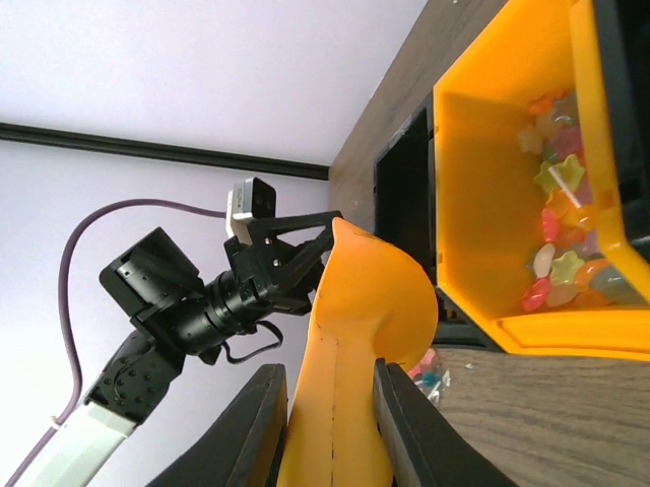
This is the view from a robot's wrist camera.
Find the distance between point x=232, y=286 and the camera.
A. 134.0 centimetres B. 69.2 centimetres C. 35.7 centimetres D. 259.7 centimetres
C

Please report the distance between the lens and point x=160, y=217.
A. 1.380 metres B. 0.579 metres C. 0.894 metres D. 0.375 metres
C

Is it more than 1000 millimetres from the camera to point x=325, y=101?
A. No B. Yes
A

